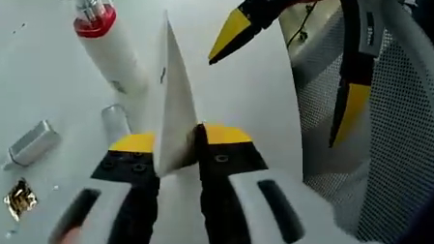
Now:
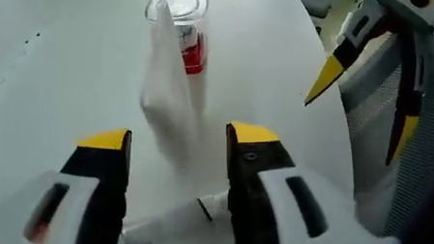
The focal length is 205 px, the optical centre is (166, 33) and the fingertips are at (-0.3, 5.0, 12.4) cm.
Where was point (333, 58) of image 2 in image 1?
[239, 12]
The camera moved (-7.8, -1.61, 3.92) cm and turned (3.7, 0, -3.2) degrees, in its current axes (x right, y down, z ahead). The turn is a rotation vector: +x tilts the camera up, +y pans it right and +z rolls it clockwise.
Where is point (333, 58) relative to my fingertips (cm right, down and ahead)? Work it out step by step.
In image 1: (239, 12)
Lens distortion: too large to triangulate
Depth ~ 13.4 cm
Right of the camera ~ 14.8 cm
Down from the camera ~ 2.2 cm
From the fingertips = (right, down, depth) - fingertips = (14.8, 2.2, 13.4) - (-0.3, 5.0, 12.4) = (15.1, -2.8, 1.0) cm
Between the fingers? no
